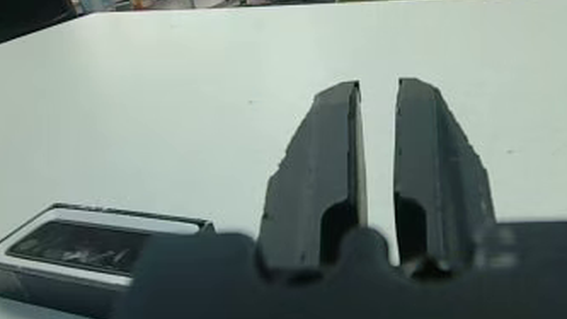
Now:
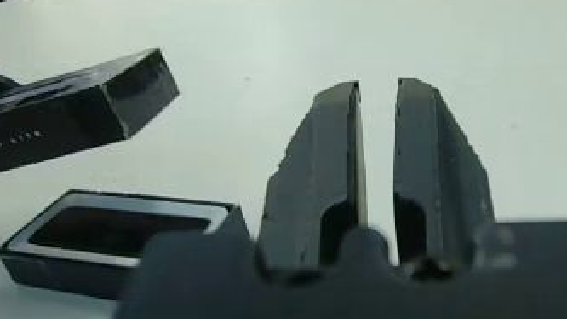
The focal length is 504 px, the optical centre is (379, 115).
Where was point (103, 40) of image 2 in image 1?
[125, 65]
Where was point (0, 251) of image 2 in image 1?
out of view
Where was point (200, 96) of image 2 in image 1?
[204, 118]
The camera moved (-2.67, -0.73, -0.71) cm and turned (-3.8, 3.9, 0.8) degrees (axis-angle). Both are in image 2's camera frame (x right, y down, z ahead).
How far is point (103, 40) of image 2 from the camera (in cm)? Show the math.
Same point in image 1: (125, 65)
Lens distortion: small
Corrected for the turn = (125, 65) rotated by (3.8, -3.9, -0.8) degrees = (77, 32)
Disparity in x = 77 - 103 = -26 px
Pixels from centre = 77 - 379 = -302 px
Depth = (focal length × move right - pixels from centre × move ahead) / disparity = (504 × (-2.67) - (-302) × (-0.71)) / (-26) = (-1345.68 - 214.42) / (-26) = -1560.1 / (-26) = 60.0 cm
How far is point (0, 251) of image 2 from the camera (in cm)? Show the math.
Same point in image 1: out of view, so can't triangulate
Estimated depth ≈ 23.7 cm
